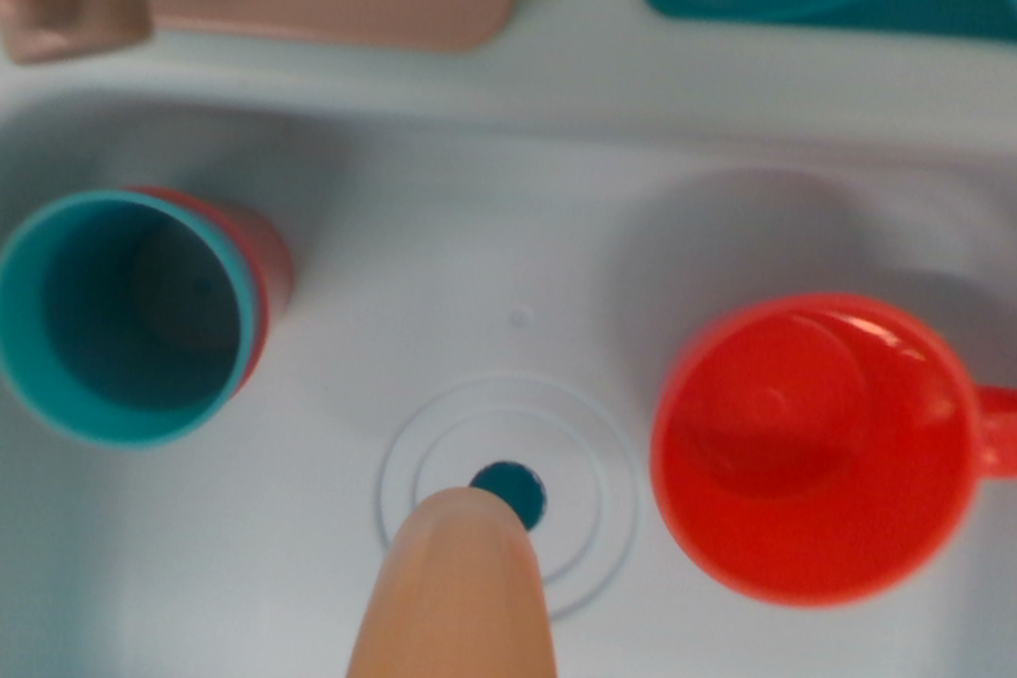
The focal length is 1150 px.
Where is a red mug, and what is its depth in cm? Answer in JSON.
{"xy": [819, 444], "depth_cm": 24.7}
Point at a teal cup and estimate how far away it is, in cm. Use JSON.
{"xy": [127, 318], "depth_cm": 23.2}
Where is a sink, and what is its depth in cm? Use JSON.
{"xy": [456, 248], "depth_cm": 24.7}
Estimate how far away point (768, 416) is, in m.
0.248
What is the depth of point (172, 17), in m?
0.163
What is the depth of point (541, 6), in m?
0.177
